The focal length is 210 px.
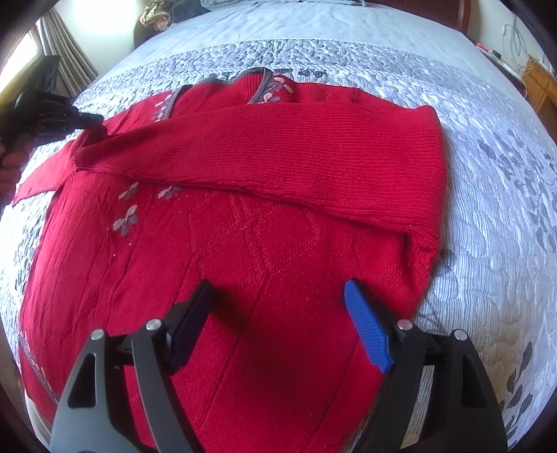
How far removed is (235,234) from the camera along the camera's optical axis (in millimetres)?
132

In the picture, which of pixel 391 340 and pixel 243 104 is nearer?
pixel 391 340

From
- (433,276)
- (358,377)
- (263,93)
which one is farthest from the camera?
(263,93)

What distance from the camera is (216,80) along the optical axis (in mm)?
243

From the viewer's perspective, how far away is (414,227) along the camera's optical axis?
10.6 centimetres

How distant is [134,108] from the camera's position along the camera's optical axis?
0.850 ft

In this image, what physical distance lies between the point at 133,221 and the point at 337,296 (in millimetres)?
166

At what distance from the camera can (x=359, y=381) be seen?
0.272 ft

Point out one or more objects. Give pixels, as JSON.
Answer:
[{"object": "bed", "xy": [487, 209]}]

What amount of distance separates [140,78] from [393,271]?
0.605 metres

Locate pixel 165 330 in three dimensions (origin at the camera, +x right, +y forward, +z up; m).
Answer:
(-0.044, 0.067, -0.039)

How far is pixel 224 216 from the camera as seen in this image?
140 millimetres

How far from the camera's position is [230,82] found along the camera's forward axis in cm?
23.9

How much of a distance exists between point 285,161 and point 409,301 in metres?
0.121

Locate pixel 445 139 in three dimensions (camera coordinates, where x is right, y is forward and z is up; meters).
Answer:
(0.161, 0.149, 0.088)

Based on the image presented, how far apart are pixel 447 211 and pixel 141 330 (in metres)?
0.191

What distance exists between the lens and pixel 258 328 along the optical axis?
0.340ft

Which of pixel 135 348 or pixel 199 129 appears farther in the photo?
pixel 199 129
